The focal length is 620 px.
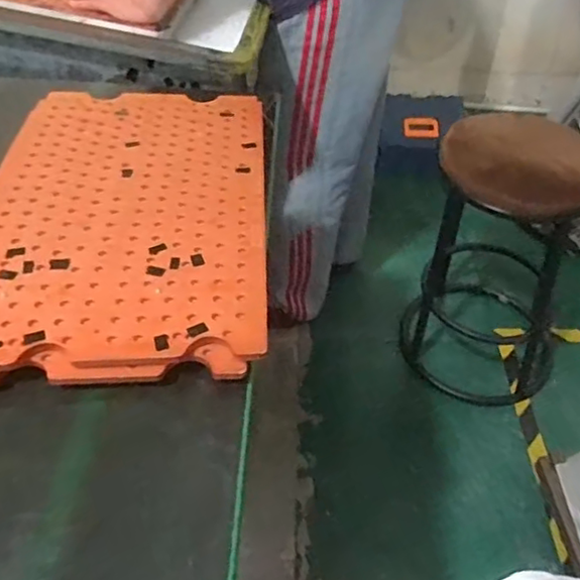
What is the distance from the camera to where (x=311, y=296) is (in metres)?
1.378

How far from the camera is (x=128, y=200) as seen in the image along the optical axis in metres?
0.589

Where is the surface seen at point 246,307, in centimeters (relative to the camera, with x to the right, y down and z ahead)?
(-3.3, 1.2, 49.8)

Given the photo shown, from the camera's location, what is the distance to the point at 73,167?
0.621m

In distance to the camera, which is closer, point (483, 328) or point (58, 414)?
point (58, 414)

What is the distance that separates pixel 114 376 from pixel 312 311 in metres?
0.949

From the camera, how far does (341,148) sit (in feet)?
3.656

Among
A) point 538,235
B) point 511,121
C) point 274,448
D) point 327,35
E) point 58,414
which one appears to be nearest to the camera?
point 58,414

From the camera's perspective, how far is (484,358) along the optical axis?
4.386 feet

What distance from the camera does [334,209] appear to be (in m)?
1.227

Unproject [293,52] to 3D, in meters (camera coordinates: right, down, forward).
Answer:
(0.006, -0.391, 0.986)

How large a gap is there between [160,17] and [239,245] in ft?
2.147

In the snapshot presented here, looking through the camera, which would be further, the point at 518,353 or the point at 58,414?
the point at 518,353

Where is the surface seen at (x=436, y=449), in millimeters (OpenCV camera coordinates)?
(299, 319, 1257)

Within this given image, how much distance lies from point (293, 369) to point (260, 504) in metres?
0.298

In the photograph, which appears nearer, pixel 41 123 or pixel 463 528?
pixel 41 123

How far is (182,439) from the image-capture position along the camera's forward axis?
458 mm

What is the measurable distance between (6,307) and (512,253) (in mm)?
1167

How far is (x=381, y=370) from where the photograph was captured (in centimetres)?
137.9

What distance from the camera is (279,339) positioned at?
1375 mm

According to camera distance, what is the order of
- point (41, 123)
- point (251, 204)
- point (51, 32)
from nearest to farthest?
point (251, 204) < point (41, 123) < point (51, 32)

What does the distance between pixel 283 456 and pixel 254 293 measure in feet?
2.583

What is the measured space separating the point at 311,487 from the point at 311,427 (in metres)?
0.124
